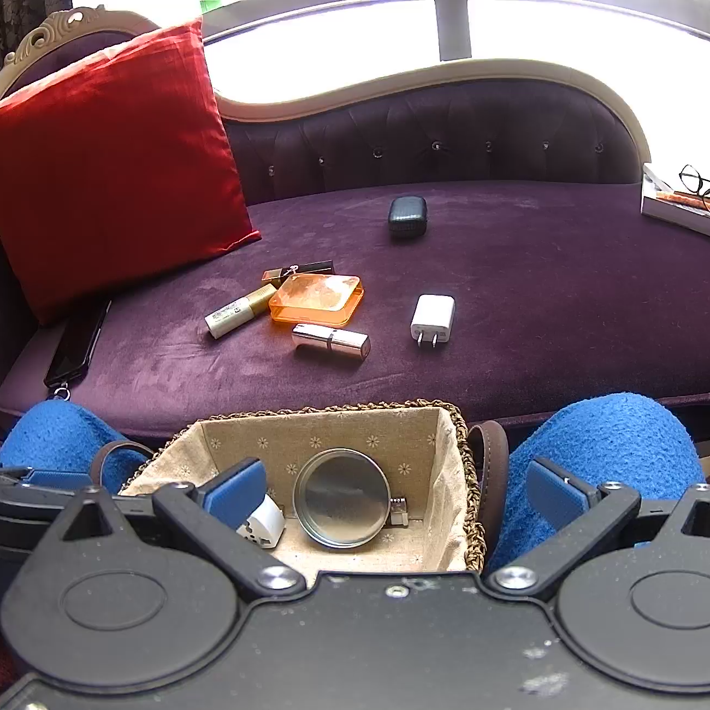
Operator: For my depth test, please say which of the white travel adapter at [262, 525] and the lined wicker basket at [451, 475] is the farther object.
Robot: white travel adapter
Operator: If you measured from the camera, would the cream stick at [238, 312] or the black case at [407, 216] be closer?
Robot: cream stick
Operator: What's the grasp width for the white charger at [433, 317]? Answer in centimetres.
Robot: 3.3
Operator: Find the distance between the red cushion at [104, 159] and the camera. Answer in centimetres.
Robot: 38.3
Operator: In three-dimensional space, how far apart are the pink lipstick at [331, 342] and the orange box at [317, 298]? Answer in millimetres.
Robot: 59
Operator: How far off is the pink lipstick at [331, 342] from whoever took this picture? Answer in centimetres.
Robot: 33.5
